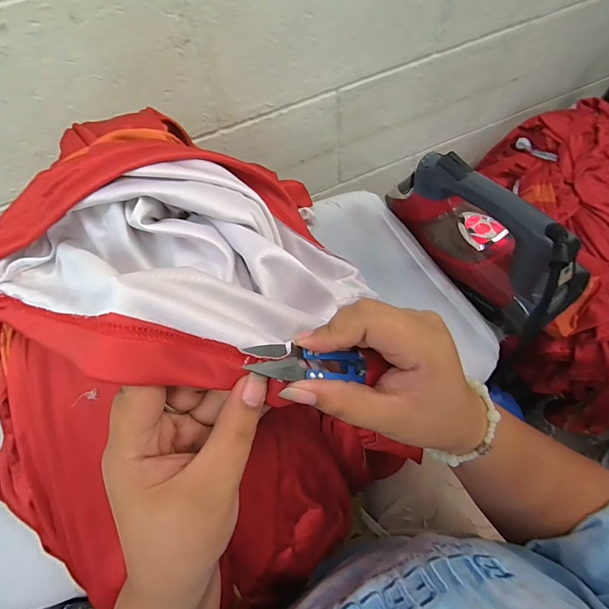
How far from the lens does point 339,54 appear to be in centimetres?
57.3

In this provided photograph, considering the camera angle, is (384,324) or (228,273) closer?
(384,324)

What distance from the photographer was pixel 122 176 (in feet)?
0.866

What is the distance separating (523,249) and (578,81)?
2.342 ft

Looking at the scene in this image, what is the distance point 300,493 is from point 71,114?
555mm

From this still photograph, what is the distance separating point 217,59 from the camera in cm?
50.5

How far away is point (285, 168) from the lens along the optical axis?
693 millimetres

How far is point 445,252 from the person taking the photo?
0.493m

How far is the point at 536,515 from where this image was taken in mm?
267

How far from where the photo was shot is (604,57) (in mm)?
780

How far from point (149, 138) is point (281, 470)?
28.3cm

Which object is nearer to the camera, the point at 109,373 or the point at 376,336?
the point at 109,373

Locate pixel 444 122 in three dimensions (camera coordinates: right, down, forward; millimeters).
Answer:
(297, -386, 779)

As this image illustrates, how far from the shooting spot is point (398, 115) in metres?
0.725

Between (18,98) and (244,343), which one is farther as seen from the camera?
(18,98)

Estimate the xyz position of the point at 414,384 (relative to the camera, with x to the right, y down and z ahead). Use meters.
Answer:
(0.058, 0.042, 0.194)

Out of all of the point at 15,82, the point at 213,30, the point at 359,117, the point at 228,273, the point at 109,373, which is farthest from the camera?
the point at 359,117

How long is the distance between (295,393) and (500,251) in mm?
369

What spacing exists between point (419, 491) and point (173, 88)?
0.656m

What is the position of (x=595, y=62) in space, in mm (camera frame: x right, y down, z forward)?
(625, -519, 788)

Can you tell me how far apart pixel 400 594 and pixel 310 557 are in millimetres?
128

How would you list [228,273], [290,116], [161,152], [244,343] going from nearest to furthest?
[244,343] < [228,273] < [161,152] < [290,116]

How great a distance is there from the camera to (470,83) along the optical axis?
728mm
